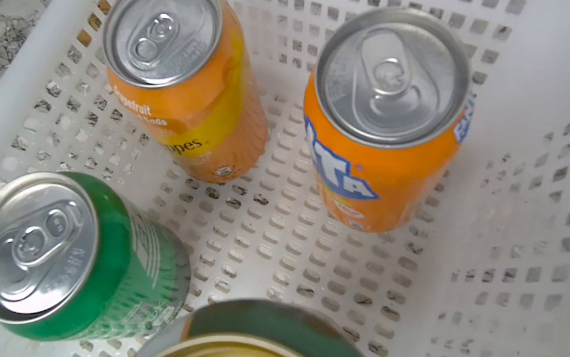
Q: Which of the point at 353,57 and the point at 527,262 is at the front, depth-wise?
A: the point at 353,57
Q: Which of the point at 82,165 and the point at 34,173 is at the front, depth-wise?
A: the point at 34,173
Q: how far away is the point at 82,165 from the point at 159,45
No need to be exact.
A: 9 cm
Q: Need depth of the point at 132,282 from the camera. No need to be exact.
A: 17 cm
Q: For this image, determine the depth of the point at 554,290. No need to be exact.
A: 16 cm
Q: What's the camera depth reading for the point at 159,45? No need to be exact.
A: 17 cm
